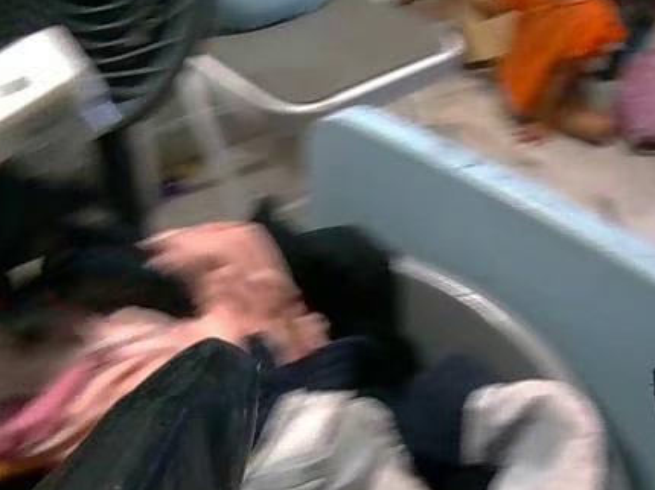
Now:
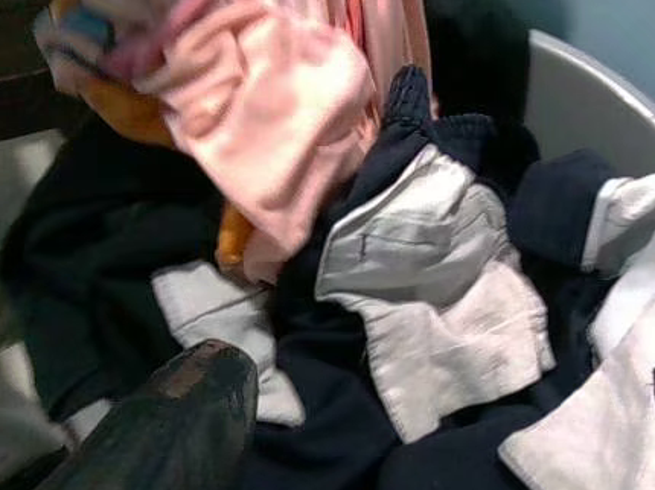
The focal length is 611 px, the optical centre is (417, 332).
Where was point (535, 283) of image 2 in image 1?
[428, 480]
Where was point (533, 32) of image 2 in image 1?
[399, 257]
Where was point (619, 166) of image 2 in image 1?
[487, 367]
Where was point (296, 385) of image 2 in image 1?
out of view
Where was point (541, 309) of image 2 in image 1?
out of view
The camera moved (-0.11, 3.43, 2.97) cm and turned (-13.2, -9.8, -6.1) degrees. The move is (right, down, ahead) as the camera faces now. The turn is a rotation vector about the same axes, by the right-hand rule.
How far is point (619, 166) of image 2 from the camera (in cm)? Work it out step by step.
In image 1: (487, 367)
Lens distortion: small
With the camera's turn undone = (487, 367) rotated by (13.2, 9.8, 6.1) degrees = (601, 237)
Disparity in y = 237 − 166 = 71 px
Pixels from centre = 237 − 332 = -95 px
Depth = (focal length × move down − pixels from centre × move ahead) ÷ disparity = (611 × 3.43 − (-95) × 2.97) ÷ 71 = (2095.73 − (-282.15)) ÷ 71 = 2377.88 ÷ 71 = 33.5 cm
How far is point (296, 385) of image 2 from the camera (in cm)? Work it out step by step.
In image 1: out of view, so can't triangulate
Depth ≈ 25.7 cm
